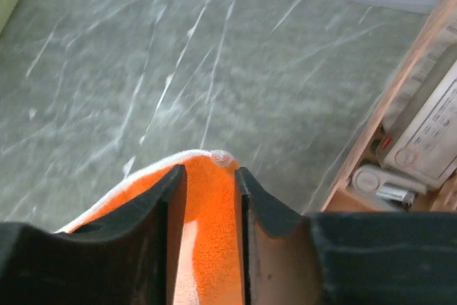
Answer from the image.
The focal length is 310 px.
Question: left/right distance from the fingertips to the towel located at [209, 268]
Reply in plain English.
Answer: To be in line with the towel located at [209, 268], the fingertips should slide 0.007 meters left.

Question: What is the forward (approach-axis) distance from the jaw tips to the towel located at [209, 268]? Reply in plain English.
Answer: The along-axis distance from the fingertips to the towel located at [209, 268] works out to 0.010 meters.

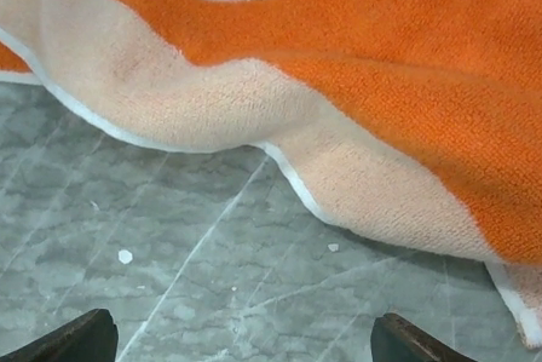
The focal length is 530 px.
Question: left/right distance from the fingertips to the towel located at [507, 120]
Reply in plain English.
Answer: To be in line with the towel located at [507, 120], the fingertips should slide 0.092 meters right.

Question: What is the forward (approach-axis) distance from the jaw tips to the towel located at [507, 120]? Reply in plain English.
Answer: The along-axis distance from the fingertips to the towel located at [507, 120] works out to 0.074 meters.

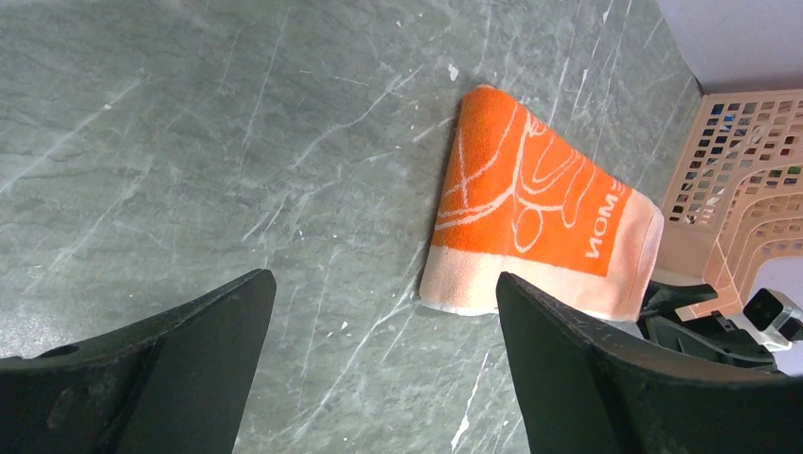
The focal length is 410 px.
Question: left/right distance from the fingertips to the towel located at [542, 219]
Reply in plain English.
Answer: To be in line with the towel located at [542, 219], the fingertips should slide 0.147 meters right.

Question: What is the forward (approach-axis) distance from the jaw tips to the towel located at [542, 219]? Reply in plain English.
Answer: The along-axis distance from the fingertips to the towel located at [542, 219] works out to 0.189 meters.

